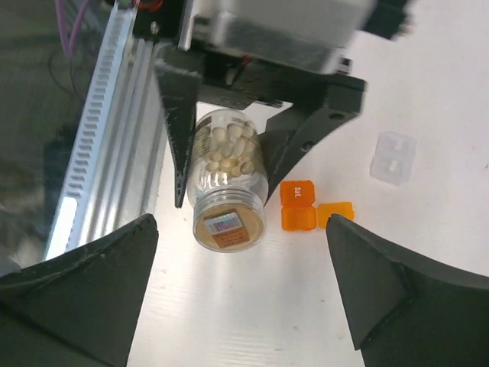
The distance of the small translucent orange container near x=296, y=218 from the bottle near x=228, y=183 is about 193 millimeters.
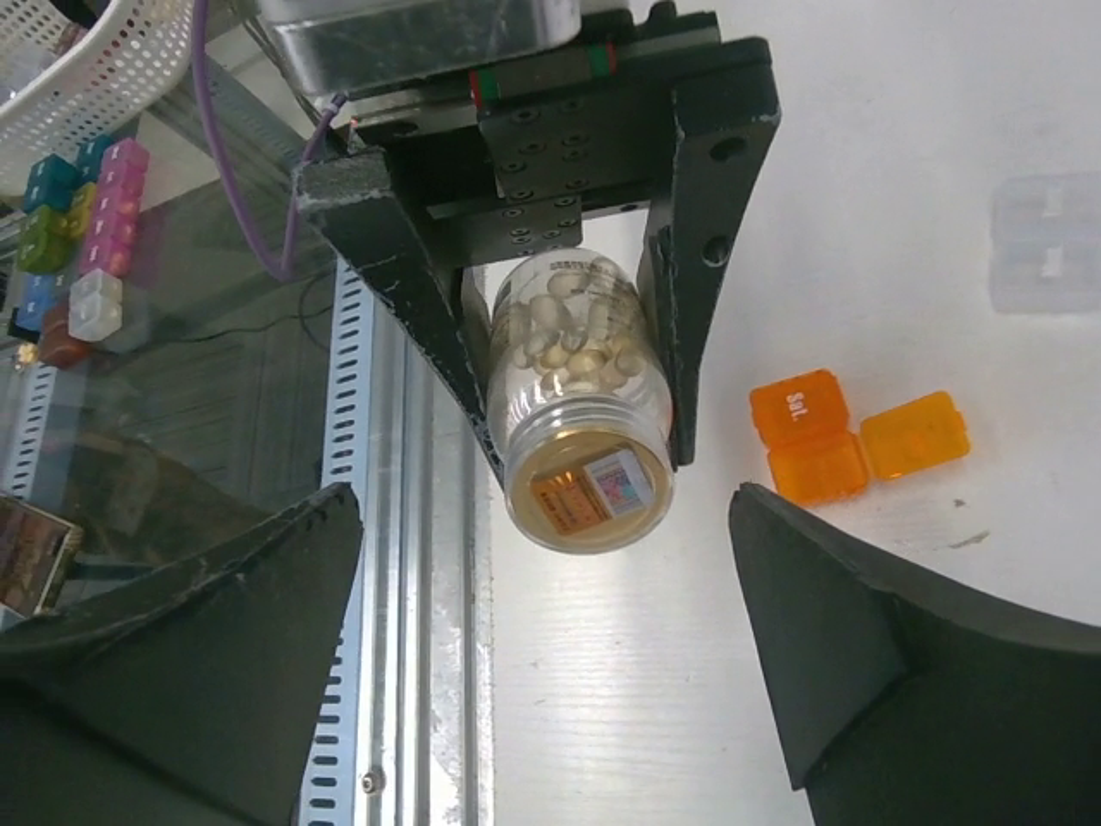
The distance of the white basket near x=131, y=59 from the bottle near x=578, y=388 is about 704 millimeters.
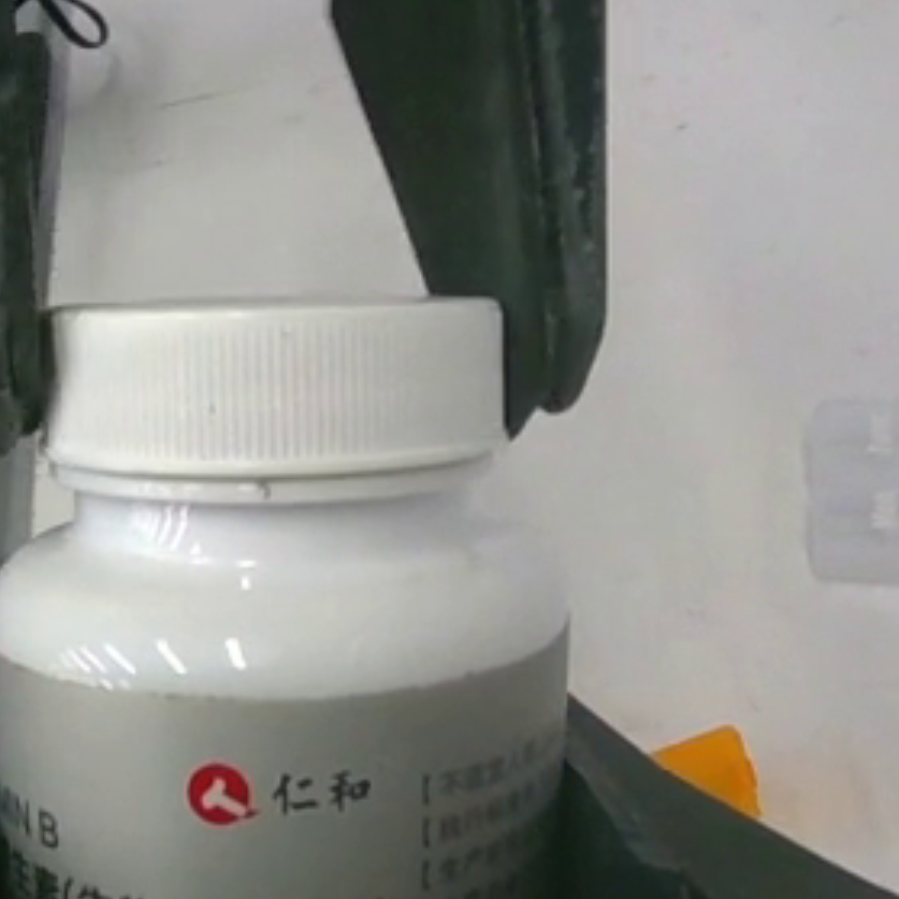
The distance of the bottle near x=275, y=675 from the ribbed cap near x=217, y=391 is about 21 millimeters.
